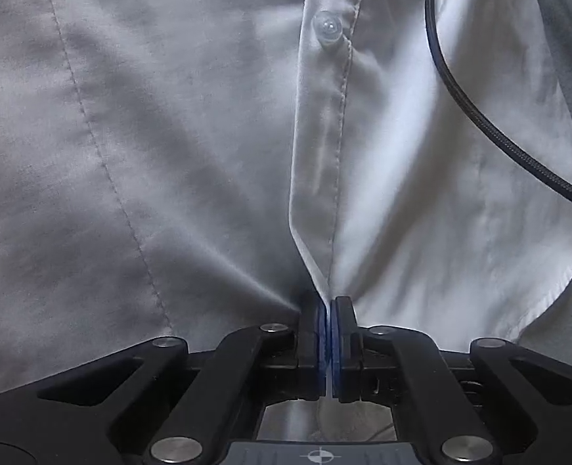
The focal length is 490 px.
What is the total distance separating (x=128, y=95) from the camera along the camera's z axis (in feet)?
0.406

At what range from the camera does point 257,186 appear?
14.4 cm

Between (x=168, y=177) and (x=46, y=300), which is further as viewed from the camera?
(x=168, y=177)

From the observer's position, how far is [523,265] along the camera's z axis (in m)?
0.216

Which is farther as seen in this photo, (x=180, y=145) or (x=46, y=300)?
(x=180, y=145)

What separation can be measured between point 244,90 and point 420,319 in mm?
102

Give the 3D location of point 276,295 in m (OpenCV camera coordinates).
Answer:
(-0.003, 0.018, 0.142)

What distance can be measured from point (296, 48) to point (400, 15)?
54 millimetres

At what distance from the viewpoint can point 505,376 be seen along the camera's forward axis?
80mm

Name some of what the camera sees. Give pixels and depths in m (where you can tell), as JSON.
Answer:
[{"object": "white button-up shirt", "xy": [58, 23], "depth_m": 0.115}, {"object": "button placket", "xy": [330, 69], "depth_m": 0.162}, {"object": "black cable", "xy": [432, 22]}]

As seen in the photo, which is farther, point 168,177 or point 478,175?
point 478,175

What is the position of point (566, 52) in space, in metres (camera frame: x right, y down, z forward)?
(0.227, -0.144, 0.334)

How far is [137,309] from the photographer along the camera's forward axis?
0.386 ft

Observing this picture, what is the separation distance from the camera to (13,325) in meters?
0.099

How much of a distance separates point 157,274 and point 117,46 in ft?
0.207

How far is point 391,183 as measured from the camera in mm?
167

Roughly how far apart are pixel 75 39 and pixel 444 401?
0.403ft

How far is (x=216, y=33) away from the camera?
14.3cm
